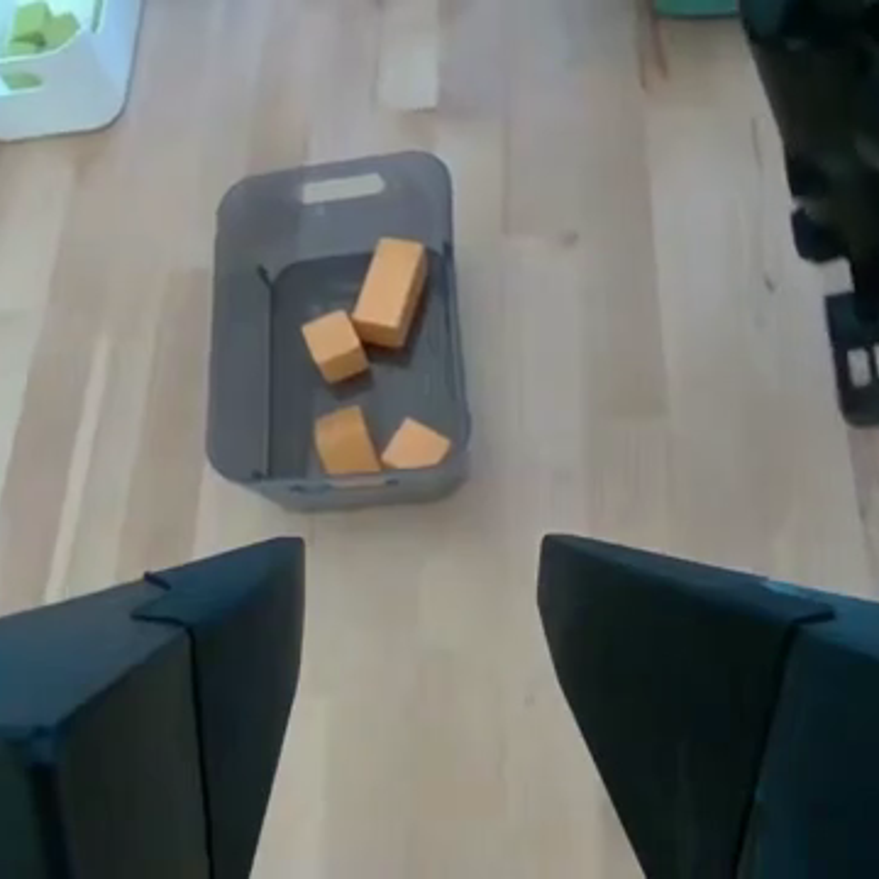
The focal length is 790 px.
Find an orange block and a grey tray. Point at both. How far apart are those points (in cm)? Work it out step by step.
Orange block: at (396, 272), depth ≈ 49.4 cm
Grey tray: at (303, 220), depth ≈ 51.9 cm
Offset in the image plane ≈ 7.1 cm
Depth offset = 51.9 - 49.4 = 2.5 cm
Straight-line distance = sqrt(offset in the image plane^2 + depth offset^2) = sqrt(7.1^2 + 2.5^2) = 7.5 cm
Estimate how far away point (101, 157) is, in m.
0.624
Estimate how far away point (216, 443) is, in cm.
42.6
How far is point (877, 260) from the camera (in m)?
0.309
